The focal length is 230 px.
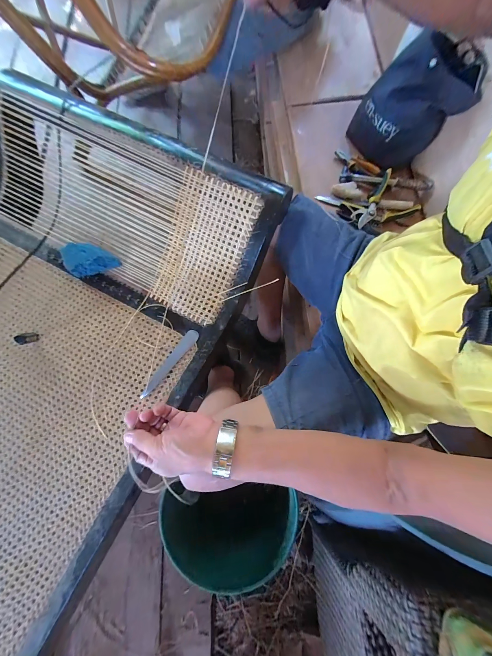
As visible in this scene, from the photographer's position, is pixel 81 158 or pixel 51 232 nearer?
pixel 81 158

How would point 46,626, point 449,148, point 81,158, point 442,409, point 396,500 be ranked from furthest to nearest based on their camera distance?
point 449,148, point 81,158, point 46,626, point 442,409, point 396,500

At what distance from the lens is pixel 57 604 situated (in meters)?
0.427

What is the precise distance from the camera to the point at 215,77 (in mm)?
1064

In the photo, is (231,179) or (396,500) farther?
(231,179)

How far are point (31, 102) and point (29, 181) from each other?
169mm

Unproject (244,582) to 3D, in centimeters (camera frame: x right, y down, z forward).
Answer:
(-0.3, 49.9, 46.0)

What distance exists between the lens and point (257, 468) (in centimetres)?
29.4

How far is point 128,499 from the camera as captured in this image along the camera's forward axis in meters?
0.470

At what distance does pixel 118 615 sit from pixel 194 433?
0.894 m

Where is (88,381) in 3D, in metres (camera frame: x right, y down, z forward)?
(-0.355, 0.119, 0.527)

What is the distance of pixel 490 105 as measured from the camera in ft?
1.768

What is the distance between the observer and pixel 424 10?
0.974 feet

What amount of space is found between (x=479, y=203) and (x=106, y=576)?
121.1 centimetres

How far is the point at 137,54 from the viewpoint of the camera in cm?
62.6

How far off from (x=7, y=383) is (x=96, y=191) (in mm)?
486

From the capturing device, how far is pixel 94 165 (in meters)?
0.544

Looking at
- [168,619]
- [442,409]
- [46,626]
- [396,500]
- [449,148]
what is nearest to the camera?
[396,500]

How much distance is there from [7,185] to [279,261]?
2.434 feet

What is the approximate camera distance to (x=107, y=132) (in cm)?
51.8

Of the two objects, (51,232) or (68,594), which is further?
(51,232)

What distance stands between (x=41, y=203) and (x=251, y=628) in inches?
55.85

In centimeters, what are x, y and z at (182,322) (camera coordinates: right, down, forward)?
(-15.1, -1.2, 56.0)
